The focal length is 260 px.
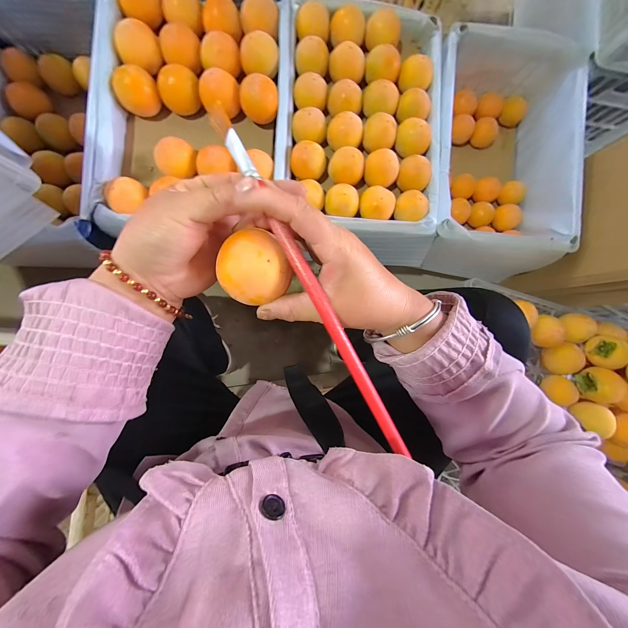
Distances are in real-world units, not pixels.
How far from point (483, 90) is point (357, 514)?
901 millimetres

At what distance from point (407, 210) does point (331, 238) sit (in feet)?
1.215

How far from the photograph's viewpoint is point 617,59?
20.75 inches

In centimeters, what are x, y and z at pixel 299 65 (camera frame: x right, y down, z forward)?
(-2.6, -45.2, 48.1)

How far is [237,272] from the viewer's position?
181 millimetres

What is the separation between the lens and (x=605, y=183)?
51.7 centimetres

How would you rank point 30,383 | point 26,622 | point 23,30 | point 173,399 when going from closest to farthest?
point 26,622
point 30,383
point 173,399
point 23,30

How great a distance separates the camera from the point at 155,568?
0.392 feet

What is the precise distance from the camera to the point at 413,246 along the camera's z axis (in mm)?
517

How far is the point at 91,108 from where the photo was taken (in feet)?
1.438

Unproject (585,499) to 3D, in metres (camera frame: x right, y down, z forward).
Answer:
(0.174, 0.119, 0.170)

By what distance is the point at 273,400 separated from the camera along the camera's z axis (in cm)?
37.3

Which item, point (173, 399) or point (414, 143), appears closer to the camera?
point (173, 399)

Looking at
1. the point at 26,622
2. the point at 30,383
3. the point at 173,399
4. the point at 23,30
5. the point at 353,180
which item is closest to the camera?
the point at 26,622

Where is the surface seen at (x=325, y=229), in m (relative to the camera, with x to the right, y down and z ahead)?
(0.008, -0.055, 0.172)

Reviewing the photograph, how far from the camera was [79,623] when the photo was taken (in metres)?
0.100

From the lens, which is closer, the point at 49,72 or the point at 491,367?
the point at 491,367

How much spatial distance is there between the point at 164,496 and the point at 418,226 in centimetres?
50.3

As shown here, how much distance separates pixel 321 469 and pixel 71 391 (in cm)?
16.3

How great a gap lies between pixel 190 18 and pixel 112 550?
0.718 meters

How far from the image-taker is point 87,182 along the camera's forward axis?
0.431 meters

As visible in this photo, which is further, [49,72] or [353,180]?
[49,72]

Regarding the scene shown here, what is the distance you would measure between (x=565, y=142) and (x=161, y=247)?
0.787 m
